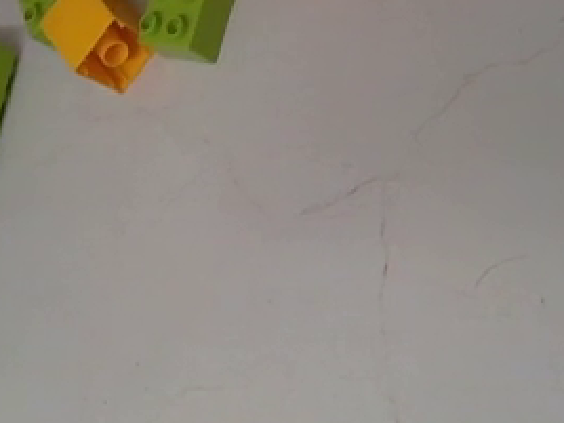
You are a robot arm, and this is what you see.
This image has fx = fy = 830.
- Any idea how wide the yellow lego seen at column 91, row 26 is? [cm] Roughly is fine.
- Around 5 centimeters across.
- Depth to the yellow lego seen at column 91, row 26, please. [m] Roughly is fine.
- Depth: 0.37 meters.
